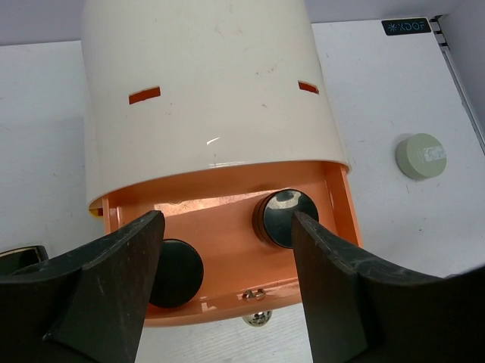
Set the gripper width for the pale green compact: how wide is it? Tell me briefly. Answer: That'd be about 81 mm.
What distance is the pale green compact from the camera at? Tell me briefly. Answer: The pale green compact sits about 481 mm away.
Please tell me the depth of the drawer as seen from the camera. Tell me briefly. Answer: It's about 231 mm away.
